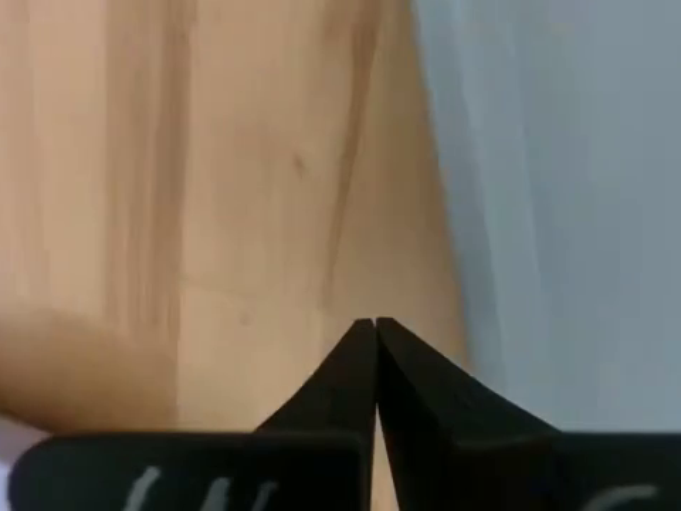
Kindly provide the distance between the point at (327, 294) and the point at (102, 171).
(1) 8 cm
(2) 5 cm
(1)
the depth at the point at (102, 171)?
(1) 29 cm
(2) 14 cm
(2)
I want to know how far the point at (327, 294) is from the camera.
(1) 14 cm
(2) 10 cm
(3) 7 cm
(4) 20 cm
(1)
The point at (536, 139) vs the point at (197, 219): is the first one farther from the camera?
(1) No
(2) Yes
(1)
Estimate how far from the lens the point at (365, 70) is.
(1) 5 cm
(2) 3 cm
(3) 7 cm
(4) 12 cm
(4)
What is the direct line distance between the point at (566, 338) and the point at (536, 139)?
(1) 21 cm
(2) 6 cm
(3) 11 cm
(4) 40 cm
(2)
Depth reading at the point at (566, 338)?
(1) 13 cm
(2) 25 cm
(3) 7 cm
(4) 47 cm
(1)
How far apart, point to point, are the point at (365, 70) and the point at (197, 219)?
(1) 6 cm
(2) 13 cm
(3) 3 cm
(1)
